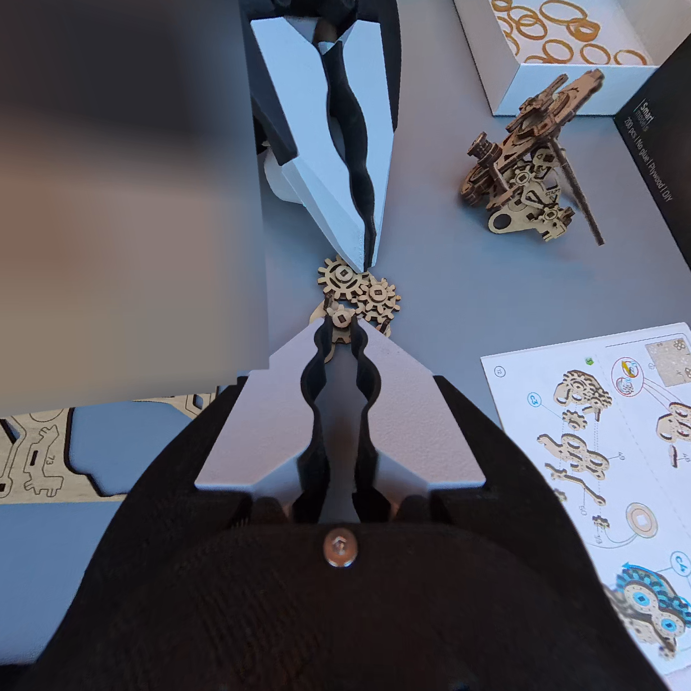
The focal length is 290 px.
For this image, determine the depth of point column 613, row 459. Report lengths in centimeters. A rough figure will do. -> 15 cm
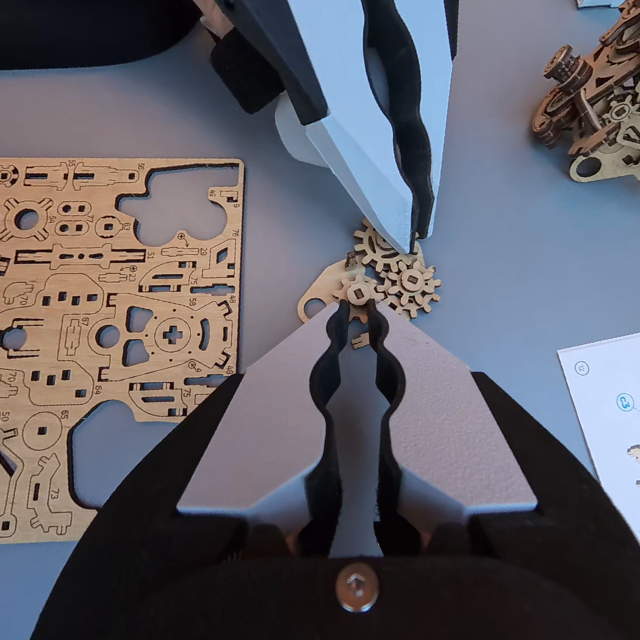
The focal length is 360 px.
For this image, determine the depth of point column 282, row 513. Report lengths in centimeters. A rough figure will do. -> 7 cm
